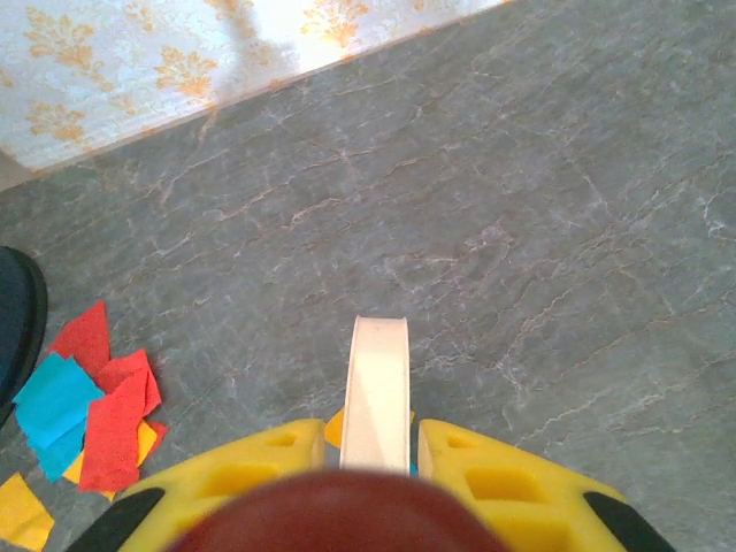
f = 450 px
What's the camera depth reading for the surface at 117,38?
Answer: Roughly 14.4 in
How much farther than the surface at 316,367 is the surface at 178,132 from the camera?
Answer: Roughly 5.8 in
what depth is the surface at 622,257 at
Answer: Roughly 10.1 in
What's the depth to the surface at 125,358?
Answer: Roughly 12.8 in
